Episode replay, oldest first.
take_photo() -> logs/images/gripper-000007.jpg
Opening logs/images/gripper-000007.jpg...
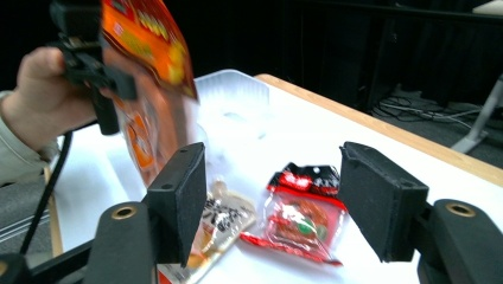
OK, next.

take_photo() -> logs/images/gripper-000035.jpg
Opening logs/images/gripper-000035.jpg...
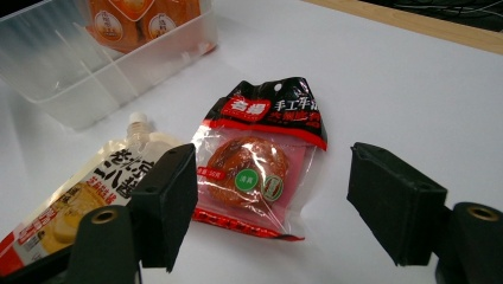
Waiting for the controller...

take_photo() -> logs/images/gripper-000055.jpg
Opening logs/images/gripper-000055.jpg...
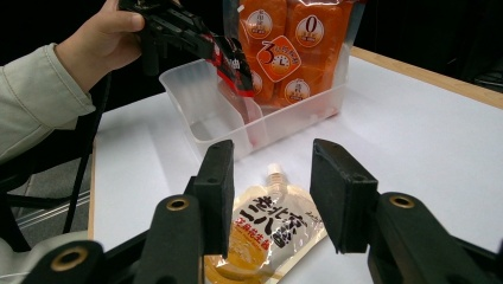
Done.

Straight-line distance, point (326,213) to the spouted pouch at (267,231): 5.8 inches.
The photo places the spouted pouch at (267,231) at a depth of 8.9 inches.
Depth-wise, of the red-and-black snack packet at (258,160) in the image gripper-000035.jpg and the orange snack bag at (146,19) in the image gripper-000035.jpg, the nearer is the red-and-black snack packet.
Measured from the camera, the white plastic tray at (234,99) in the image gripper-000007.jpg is 21.5 inches away.
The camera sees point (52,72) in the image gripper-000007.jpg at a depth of 9.7 inches.
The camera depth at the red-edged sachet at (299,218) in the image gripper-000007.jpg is 11.9 inches.
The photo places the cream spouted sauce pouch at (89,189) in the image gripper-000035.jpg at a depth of 8.5 inches.
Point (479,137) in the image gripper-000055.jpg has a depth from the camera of 11.7 inches.
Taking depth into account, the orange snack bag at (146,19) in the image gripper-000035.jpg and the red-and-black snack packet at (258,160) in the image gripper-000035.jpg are 9.6 inches apart.
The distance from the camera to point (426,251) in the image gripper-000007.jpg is 2.6 inches.
